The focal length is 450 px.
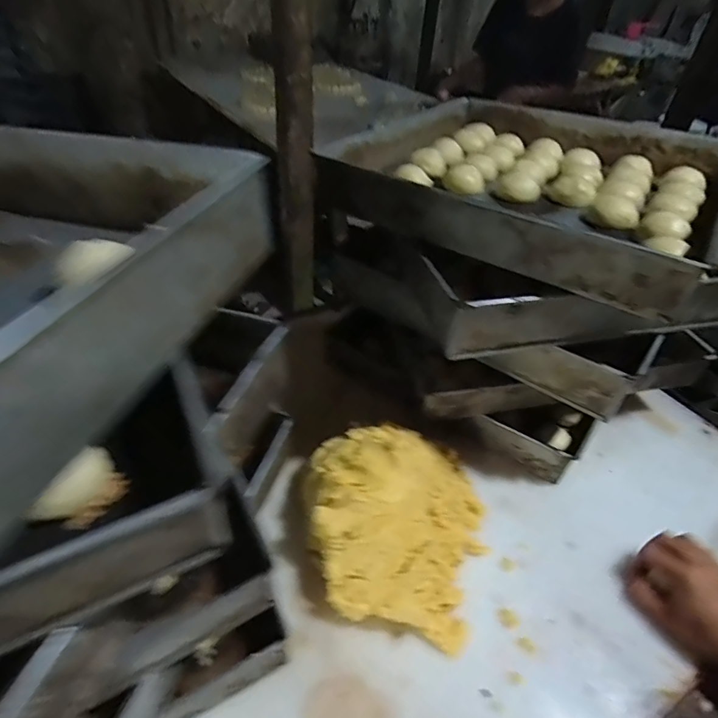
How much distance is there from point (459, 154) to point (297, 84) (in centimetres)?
70.6

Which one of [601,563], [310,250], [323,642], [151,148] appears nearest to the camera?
[151,148]

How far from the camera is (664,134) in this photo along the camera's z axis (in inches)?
23.82

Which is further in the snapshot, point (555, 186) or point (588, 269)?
point (555, 186)

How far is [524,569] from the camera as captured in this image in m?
0.499

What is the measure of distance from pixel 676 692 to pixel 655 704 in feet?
0.080

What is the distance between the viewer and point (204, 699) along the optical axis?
39.0 centimetres

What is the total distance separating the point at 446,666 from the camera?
1.390 ft

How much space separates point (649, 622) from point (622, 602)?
2.7cm

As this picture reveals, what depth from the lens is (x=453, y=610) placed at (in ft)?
1.487

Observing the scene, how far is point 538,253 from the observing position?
1.348ft

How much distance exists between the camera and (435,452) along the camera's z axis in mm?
541

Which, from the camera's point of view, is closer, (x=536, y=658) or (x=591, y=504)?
(x=536, y=658)

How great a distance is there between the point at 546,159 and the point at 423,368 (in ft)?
1.165

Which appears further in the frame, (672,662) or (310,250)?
(310,250)

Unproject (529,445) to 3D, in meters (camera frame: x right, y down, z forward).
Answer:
(0.214, 0.108, 0.564)

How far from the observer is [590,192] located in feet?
1.846

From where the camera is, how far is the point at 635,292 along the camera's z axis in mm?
375

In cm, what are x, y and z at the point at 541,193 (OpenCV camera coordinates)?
(23.9, -21.7, 58.7)

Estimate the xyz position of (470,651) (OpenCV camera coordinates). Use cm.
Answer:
(10.7, 28.1, 43.3)

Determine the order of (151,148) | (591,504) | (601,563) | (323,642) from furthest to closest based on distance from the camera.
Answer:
(591,504)
(601,563)
(323,642)
(151,148)

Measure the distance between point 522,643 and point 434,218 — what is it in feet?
1.405

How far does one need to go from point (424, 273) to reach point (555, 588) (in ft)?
1.199
